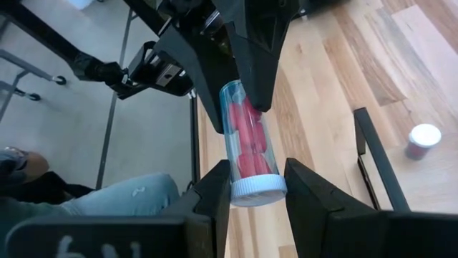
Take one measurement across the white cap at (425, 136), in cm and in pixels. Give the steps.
True size ≈ 2.7 cm
Edge pixels: (425, 124), (425, 147)
Size in pixels = 147 − 124 = 23 px
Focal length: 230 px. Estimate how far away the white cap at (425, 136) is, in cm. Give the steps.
Distance from the camera = focal length × true size / size in pixels = 230 × 2.7 / 23 = 27.0 cm
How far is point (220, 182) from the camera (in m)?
0.083
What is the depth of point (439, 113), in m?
0.352
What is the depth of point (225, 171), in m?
0.092
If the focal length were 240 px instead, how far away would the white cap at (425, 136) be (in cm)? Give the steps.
Distance from the camera = focal length × true size / size in pixels = 240 × 2.7 / 23 = 28.2 cm
